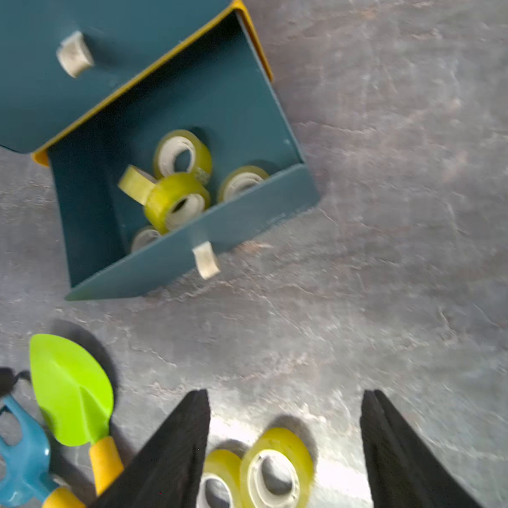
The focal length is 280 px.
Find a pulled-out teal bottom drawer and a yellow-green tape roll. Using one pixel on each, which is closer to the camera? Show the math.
Pulled-out teal bottom drawer: at (208, 94), depth ~ 26.7 cm
Yellow-green tape roll: at (278, 447), depth ~ 18.4 cm
Compare the depths: 18.4 < 26.7
Answer: yellow-green tape roll
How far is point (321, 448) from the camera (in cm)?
19.4
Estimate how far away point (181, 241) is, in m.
0.18
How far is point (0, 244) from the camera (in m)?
0.32
